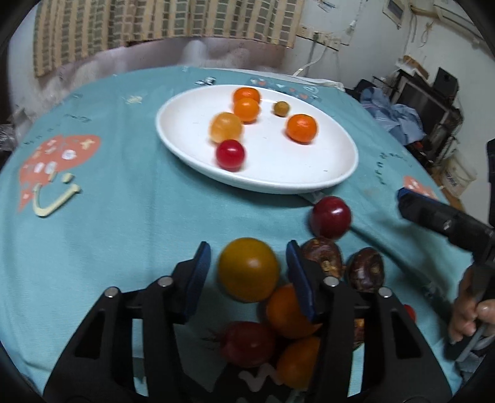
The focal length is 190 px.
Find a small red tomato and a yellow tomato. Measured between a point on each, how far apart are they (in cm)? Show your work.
Small red tomato: pixel (230, 154), depth ≈ 17.0 cm
Yellow tomato: pixel (226, 127), depth ≈ 19.3 cm
Gap in the image plane ≈ 3.6 cm
Depth gap = 19.3 - 17.0 = 2.3 cm
Total distance = sqrt(gap in the image plane^2 + depth gap^2) = sqrt(3.6^2 + 2.3^2) = 4.3 cm
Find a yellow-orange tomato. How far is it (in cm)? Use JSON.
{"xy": [248, 272], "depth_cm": 10.2}
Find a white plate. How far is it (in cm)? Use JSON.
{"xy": [185, 124], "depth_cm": 22.8}
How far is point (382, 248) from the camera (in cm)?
14.9
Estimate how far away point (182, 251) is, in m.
0.13
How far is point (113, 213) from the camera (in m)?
0.13
